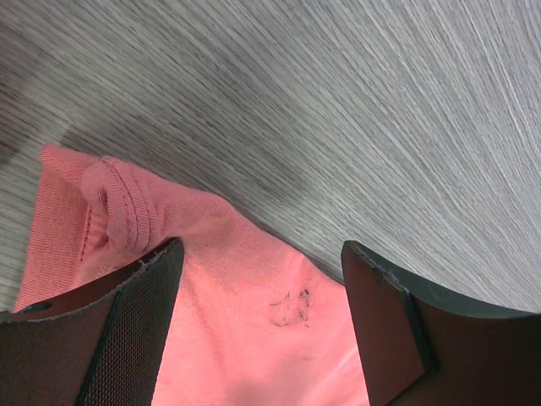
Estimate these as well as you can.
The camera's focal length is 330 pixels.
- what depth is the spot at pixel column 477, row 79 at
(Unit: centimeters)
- 18.2 centimeters
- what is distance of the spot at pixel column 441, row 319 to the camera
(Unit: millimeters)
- 66 millimeters
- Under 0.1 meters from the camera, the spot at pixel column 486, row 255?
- No
